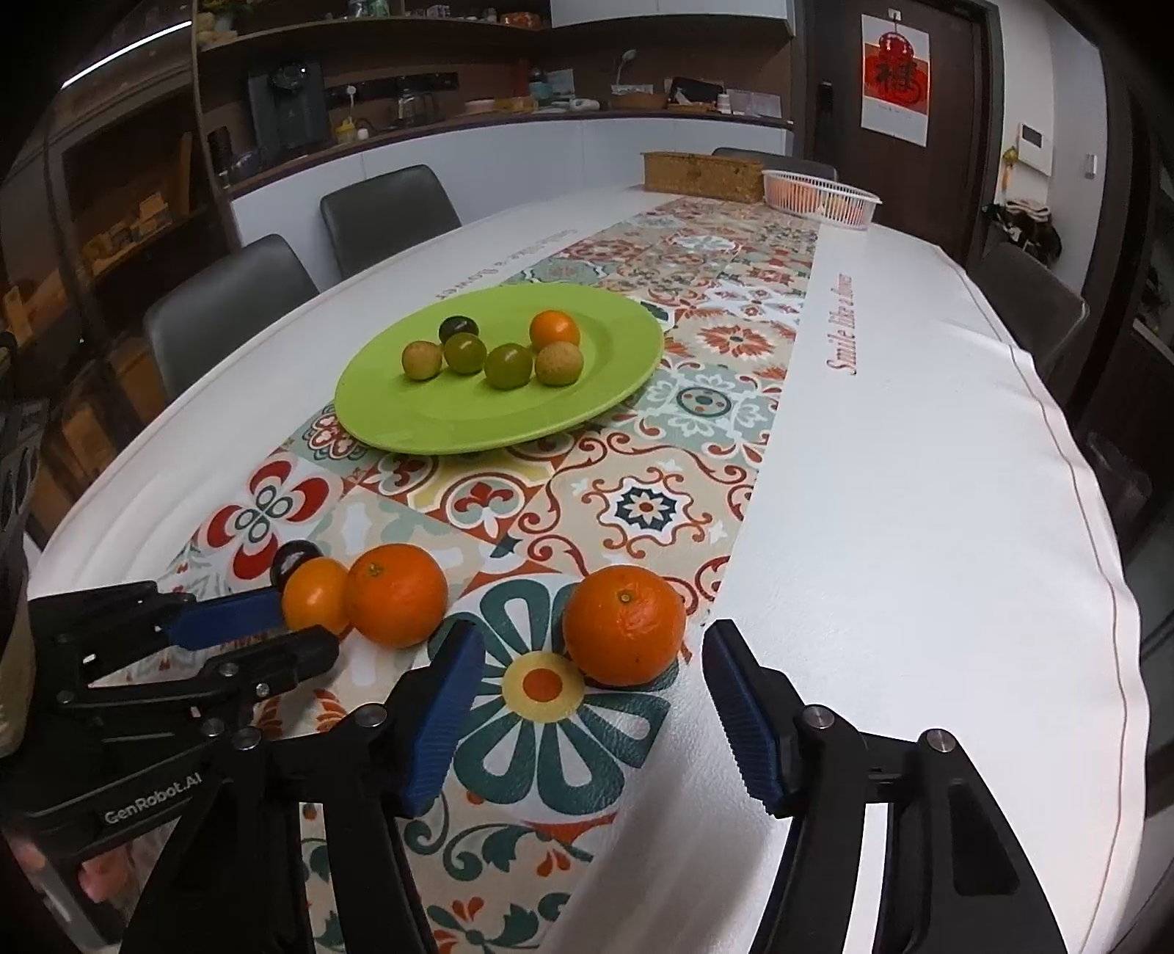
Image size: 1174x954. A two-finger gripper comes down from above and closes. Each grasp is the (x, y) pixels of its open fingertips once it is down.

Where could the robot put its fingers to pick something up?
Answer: [[535, 640], [712, 640]]

